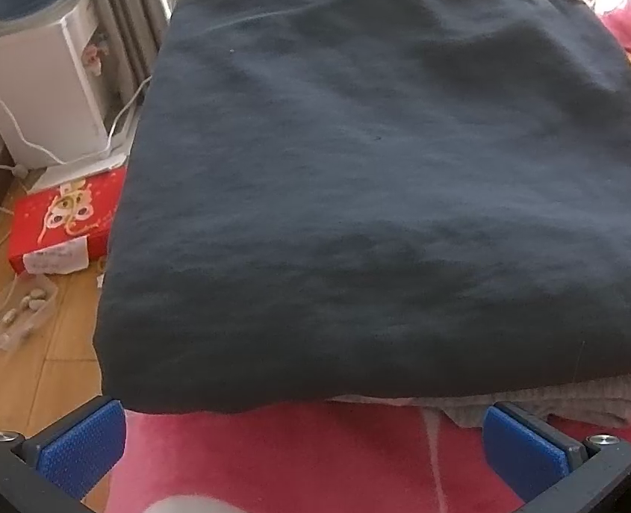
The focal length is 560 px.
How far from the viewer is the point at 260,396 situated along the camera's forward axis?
0.531 feet

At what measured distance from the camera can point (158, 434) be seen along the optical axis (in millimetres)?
234

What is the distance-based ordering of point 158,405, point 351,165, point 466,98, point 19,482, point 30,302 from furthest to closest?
1. point 30,302
2. point 466,98
3. point 351,165
4. point 158,405
5. point 19,482

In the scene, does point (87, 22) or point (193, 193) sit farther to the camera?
point (87, 22)

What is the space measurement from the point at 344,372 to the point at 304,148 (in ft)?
0.261

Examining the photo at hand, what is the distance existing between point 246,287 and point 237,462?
97mm

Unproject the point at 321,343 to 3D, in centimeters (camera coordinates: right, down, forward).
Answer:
(0.2, 2.5, 16.0)

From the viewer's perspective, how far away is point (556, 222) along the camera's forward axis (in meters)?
0.184

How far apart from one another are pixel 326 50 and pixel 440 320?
0.125m

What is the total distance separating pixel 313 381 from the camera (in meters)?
0.160

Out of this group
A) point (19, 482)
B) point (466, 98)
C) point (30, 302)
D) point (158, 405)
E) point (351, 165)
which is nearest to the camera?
point (19, 482)

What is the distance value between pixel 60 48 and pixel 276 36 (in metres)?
0.874

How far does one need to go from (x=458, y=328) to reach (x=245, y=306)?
0.064m

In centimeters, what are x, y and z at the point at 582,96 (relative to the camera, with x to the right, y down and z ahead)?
(12.2, -7.4, 22.9)

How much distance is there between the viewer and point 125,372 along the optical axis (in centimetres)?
15.9

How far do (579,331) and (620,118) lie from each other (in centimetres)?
12.0

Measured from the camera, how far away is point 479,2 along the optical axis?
0.247 m

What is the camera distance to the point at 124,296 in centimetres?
16.4

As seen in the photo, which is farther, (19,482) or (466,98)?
(466,98)

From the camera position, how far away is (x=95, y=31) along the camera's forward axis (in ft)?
3.329

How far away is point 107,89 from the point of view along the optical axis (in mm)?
1086

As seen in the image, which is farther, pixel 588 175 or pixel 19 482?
pixel 588 175

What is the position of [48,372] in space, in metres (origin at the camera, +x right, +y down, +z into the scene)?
(-0.422, 0.183, 0.803)
